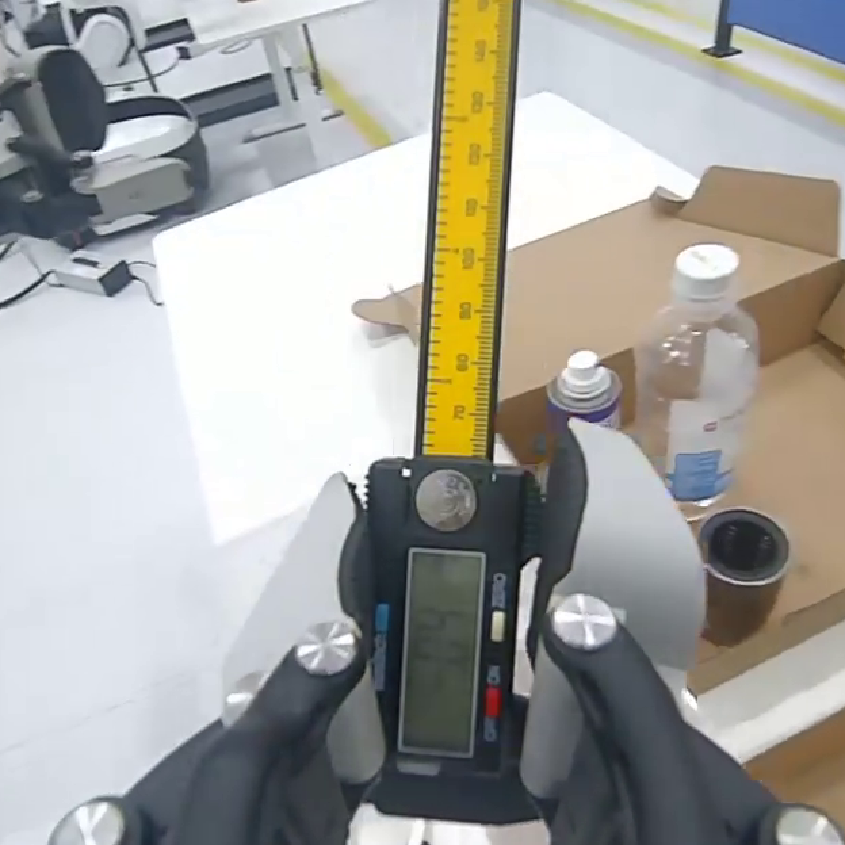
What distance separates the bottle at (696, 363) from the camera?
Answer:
Roughly 13.3 inches from the viewpoint.
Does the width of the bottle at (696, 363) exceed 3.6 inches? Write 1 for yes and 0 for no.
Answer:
0
